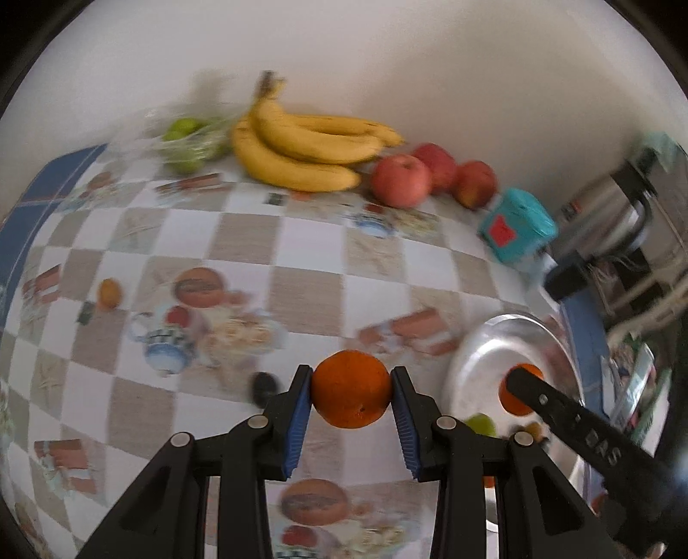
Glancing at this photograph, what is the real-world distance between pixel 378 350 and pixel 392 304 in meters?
0.049

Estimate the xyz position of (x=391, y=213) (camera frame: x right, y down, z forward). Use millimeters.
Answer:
(53, -110, 310)

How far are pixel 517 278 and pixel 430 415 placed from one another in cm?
33.4

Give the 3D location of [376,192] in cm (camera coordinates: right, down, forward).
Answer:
(3.4, -13.4, 30.3)

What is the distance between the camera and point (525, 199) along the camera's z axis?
10.85 inches

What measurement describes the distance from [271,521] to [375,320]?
0.632 ft

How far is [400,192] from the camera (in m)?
0.285

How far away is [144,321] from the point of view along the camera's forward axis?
0.592 feet

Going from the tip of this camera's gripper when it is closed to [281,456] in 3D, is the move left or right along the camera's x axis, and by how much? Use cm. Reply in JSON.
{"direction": "left", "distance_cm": 2.0}

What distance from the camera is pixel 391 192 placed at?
288mm

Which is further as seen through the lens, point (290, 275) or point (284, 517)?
point (290, 275)

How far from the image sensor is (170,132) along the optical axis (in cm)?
26.6

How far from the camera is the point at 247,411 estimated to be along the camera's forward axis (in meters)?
0.176

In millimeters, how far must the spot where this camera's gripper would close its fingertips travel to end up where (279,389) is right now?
73

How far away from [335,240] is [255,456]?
0.753ft

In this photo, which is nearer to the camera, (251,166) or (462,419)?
(462,419)

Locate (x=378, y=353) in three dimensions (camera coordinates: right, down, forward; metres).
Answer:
(0.025, 0.043, 0.223)

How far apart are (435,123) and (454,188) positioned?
11.4cm

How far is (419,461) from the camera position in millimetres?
67

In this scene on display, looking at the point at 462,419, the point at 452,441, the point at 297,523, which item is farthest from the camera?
the point at 462,419

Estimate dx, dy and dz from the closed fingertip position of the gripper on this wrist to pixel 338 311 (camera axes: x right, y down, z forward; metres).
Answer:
(-0.008, -0.027, 0.101)

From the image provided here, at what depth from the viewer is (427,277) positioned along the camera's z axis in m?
0.275

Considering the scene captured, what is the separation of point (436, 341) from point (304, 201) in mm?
207

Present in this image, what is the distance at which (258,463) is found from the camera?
6.4 cm

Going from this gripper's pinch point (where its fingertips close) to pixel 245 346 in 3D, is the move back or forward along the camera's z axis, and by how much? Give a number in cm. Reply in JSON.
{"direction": "forward", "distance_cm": 6.8}

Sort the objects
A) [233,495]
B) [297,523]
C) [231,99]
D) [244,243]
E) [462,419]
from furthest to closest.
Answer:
[231,99]
[244,243]
[462,419]
[297,523]
[233,495]
